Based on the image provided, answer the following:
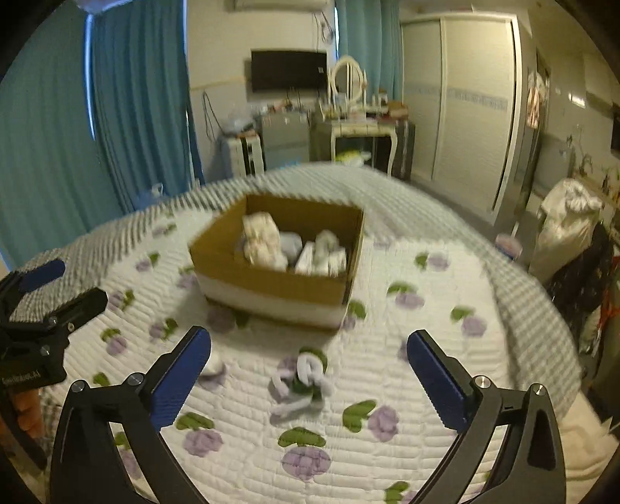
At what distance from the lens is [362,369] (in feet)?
0.877

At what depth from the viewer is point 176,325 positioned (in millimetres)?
314

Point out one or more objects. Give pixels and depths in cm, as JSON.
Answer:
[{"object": "dressing table", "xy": [360, 128], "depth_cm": 185.0}, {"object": "wardrobe", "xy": [465, 108], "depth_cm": 147.7}]

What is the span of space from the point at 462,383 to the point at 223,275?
27.5 centimetres

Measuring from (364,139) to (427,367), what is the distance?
252.6 cm

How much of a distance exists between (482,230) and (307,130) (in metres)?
1.683

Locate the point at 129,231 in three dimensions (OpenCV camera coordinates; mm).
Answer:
(-469, -74, 485)

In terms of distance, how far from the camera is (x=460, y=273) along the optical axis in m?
0.370

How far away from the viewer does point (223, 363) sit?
10.66 inches

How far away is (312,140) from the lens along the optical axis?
6.422 ft

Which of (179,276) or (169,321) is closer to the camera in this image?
(169,321)

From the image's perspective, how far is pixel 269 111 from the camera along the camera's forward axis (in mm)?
1612

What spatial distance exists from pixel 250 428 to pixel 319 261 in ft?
0.790

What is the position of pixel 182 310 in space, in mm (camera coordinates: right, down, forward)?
(-201, 79, 333)

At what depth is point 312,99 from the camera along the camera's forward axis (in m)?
1.893

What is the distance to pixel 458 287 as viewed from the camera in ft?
1.144

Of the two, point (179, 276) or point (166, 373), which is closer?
point (166, 373)

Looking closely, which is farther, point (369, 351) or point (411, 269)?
point (411, 269)
